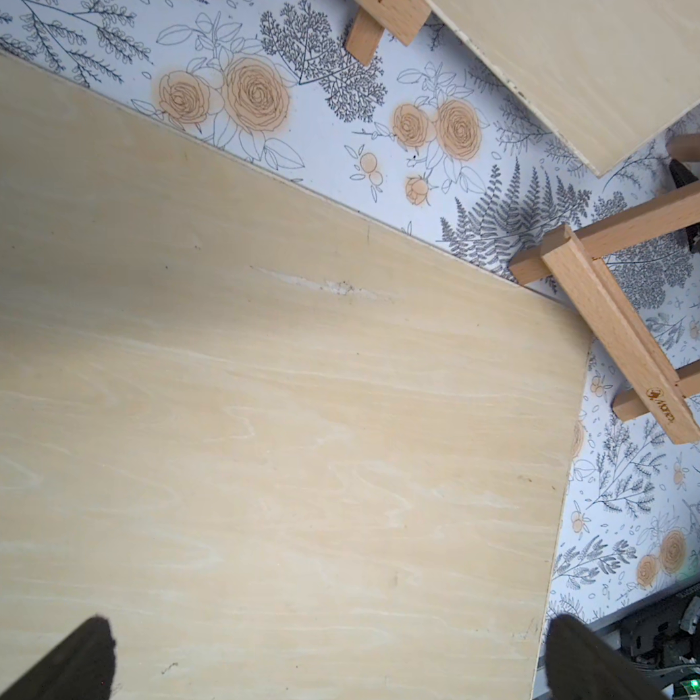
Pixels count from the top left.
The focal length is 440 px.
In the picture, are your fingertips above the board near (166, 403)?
no
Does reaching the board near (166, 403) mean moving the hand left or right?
left
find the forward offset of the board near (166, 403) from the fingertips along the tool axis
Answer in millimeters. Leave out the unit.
146
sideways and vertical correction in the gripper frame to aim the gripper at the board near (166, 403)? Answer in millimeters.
left 85, down 29
